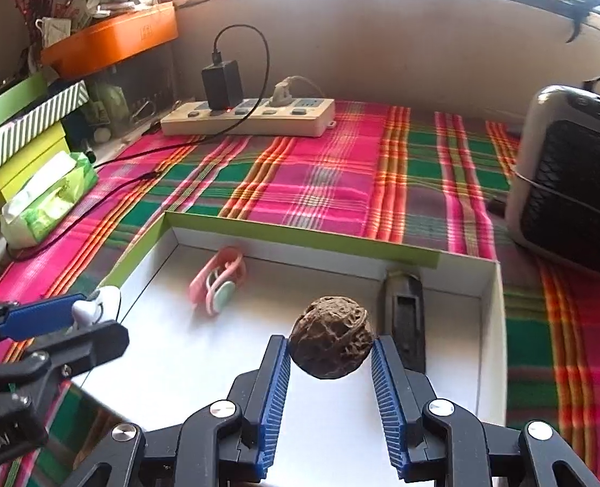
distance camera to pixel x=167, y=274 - 24 cm
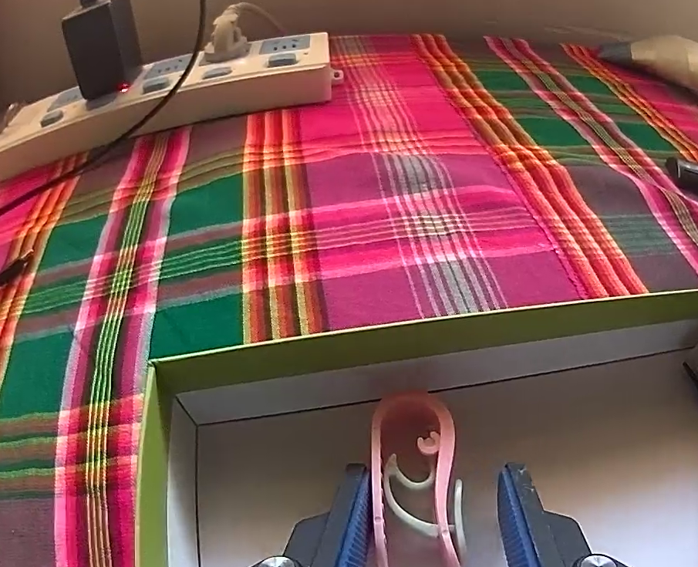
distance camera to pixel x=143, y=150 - 27 cm
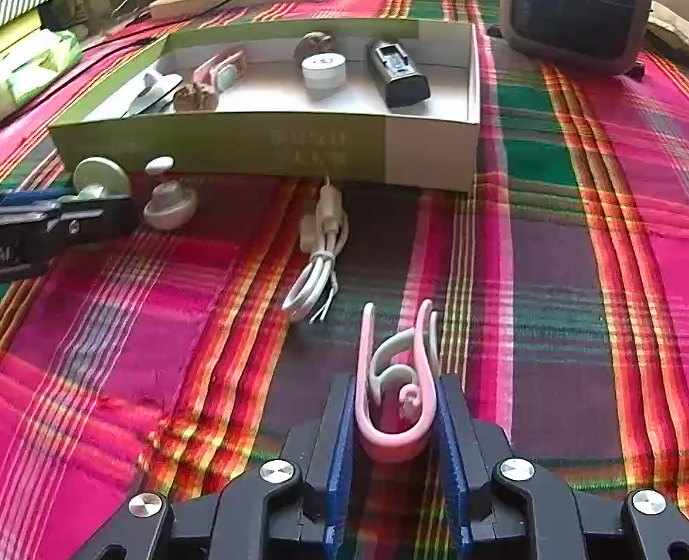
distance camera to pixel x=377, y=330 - 14 cm
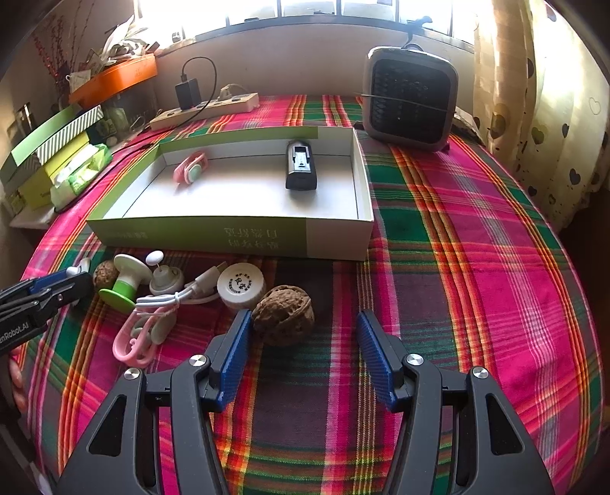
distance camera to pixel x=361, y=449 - 8 cm
